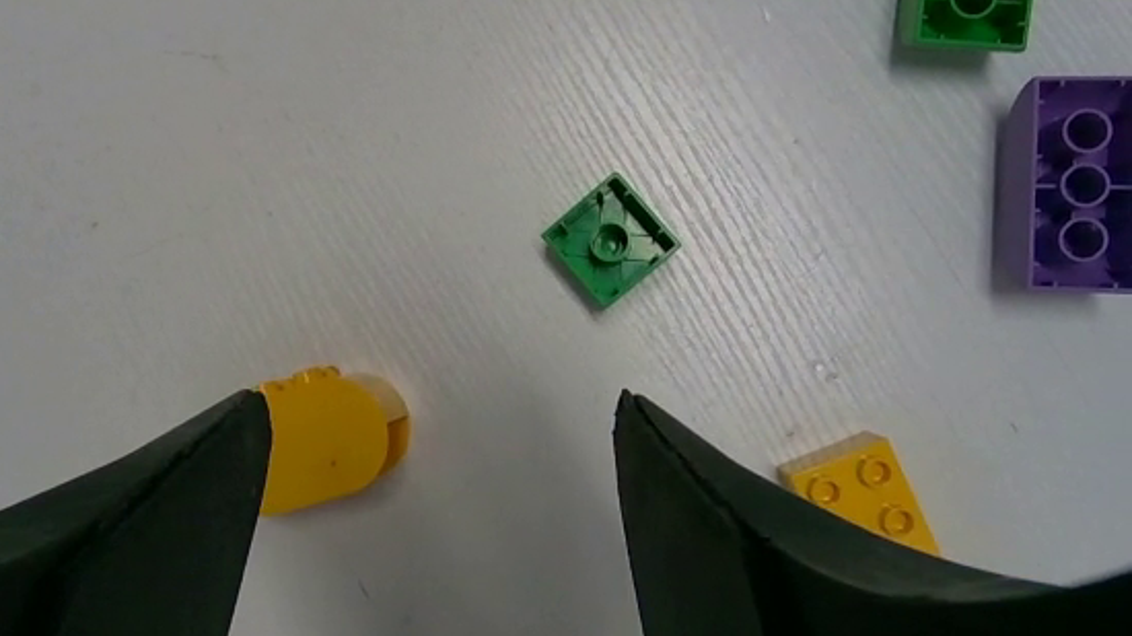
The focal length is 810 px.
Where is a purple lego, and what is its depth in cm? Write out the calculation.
Location: (1065, 161)
Endpoints: (1064, 79), (1064, 289)
Apparent size = 289 - 79 = 210 px
Actual size: about 6.3 cm
Depth = focal length * actual size / apparent size = 810 * 6.3 / 210 = 24.3 cm
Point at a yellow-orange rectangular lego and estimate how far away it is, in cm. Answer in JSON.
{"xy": [855, 480], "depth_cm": 24.7}
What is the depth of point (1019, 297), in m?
0.26
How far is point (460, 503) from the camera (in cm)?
28.5
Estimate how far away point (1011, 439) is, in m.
0.26
